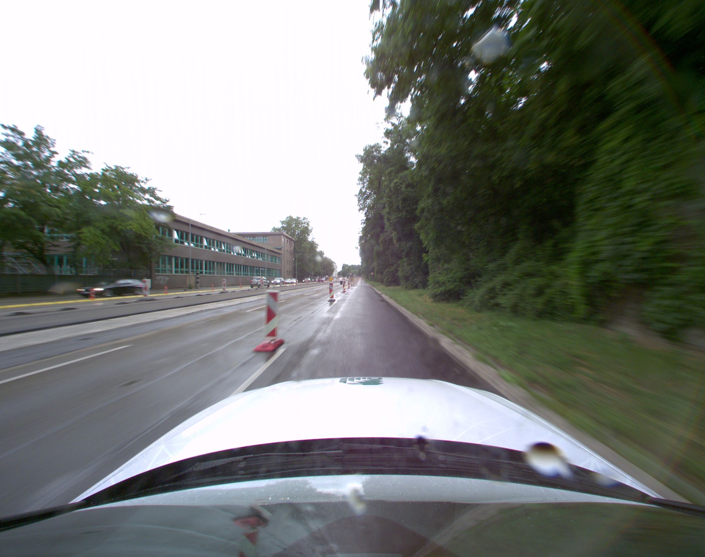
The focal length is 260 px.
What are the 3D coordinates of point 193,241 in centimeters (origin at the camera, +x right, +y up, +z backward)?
(-2611, 555, -4208)

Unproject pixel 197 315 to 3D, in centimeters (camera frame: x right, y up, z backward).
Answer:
(-678, -161, -1120)

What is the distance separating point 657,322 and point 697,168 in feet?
8.79

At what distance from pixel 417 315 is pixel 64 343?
31.9ft

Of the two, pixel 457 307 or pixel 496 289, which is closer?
pixel 496 289

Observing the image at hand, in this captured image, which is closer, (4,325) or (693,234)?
(693,234)

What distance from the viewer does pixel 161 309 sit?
40.9 ft

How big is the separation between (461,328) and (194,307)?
1351 centimetres

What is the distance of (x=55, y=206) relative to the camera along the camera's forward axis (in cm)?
2118

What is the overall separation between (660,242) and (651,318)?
1432 millimetres

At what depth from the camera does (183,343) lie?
616 centimetres

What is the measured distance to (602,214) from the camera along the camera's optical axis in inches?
224

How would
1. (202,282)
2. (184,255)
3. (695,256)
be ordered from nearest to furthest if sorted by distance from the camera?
(695,256) < (184,255) < (202,282)

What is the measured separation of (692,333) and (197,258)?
49835 mm

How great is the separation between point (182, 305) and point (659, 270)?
58.4ft

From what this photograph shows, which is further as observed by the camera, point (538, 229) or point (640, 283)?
point (538, 229)

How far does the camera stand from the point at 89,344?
608 cm

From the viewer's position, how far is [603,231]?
5.85 meters

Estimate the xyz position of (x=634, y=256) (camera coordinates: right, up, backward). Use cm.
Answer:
(542, 39, -516)

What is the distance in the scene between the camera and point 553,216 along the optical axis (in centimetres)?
1044

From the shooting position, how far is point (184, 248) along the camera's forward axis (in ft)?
130

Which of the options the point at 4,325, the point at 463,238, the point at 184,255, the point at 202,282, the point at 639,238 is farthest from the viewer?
the point at 202,282

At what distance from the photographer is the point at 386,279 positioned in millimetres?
39297
